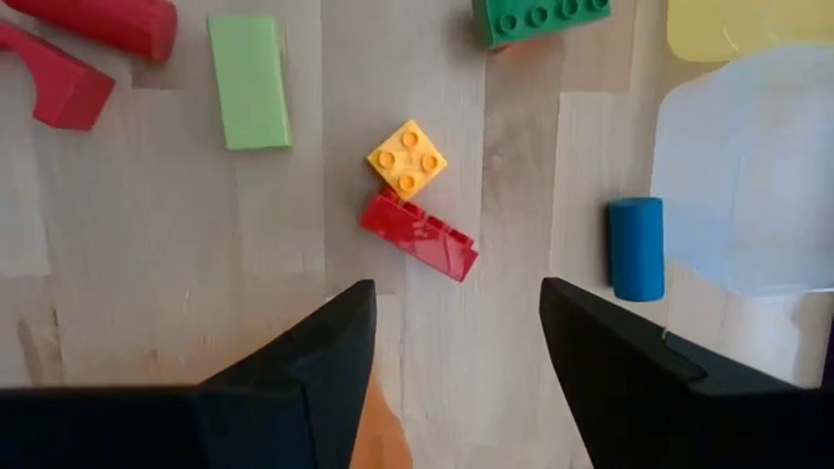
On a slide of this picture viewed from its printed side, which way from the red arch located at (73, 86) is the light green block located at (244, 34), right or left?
right
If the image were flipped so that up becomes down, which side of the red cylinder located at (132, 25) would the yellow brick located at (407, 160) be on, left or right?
right
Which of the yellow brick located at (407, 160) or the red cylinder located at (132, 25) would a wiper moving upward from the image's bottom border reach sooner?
the yellow brick
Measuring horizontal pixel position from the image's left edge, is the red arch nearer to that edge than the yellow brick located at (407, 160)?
yes
